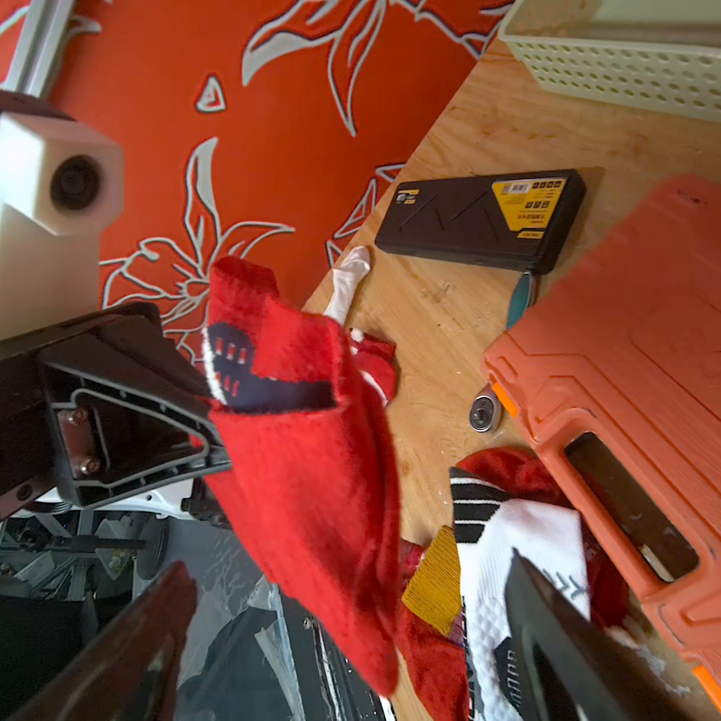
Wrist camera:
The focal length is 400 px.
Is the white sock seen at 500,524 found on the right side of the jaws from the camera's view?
Yep
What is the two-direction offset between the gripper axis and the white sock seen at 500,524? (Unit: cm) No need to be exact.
10 cm right, 14 cm down.
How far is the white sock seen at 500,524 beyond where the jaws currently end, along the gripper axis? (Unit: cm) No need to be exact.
14 cm forward.
